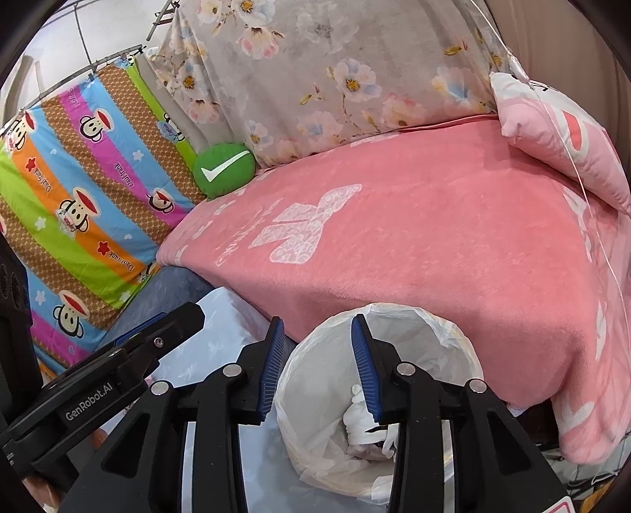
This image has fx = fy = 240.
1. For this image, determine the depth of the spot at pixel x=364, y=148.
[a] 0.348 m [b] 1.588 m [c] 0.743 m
c
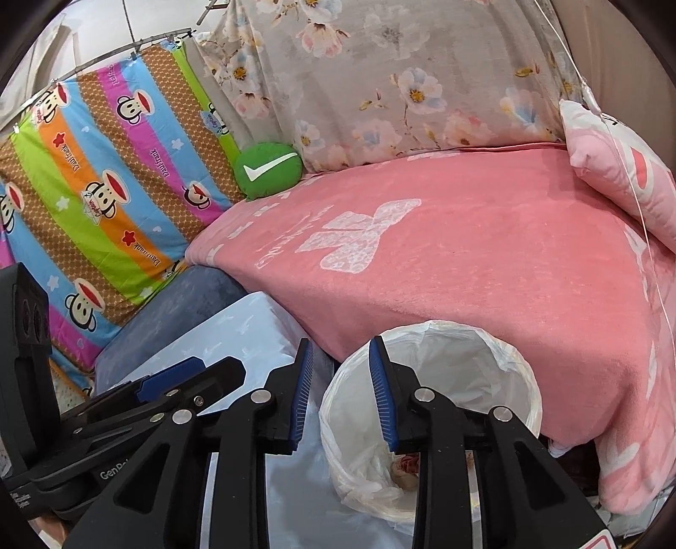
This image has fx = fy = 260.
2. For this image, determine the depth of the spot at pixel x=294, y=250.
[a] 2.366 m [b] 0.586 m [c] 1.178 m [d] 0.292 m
b
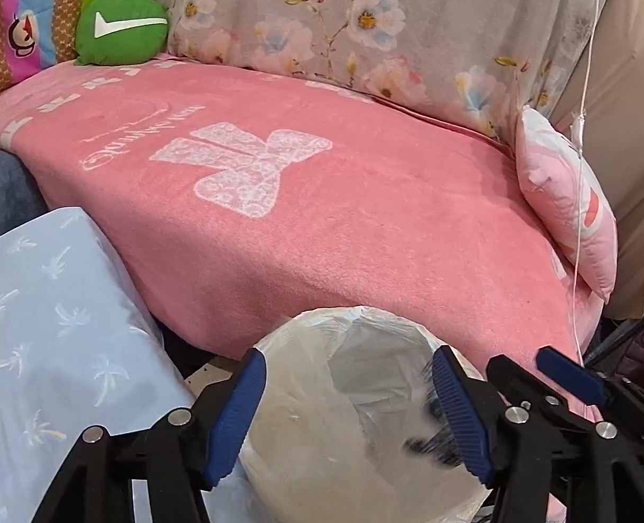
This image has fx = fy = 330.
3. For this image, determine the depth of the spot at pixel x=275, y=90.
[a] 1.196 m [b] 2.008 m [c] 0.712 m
c
